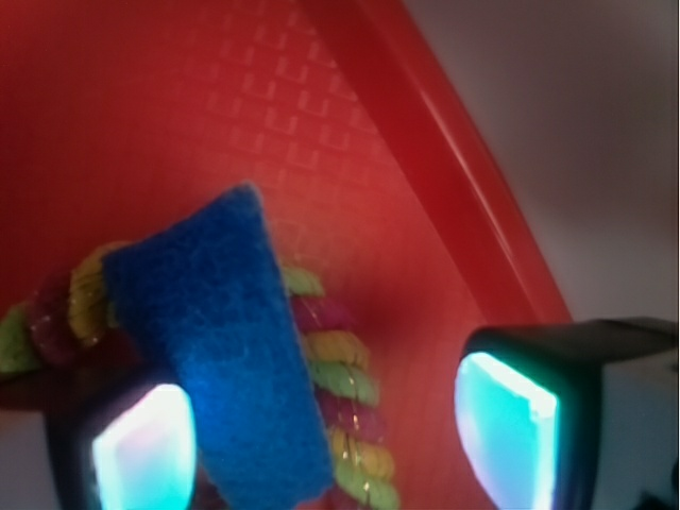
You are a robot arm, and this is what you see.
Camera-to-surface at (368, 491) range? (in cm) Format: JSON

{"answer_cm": 8.6}

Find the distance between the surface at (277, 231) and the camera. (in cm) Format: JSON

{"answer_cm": 9.8}

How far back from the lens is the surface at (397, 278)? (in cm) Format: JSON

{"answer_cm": 10.8}

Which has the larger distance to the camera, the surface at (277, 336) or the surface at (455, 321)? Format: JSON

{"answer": "surface at (455, 321)"}

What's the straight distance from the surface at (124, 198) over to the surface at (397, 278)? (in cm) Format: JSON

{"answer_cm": 8.0}

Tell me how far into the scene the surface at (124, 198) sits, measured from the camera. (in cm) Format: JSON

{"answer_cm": 8.8}

